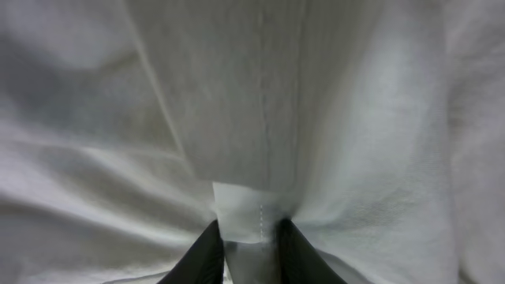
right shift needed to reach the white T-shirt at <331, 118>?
yep

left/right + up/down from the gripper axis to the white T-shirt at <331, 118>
right by 1.1 in; up by 1.5 in

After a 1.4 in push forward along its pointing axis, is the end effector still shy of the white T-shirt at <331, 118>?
nope

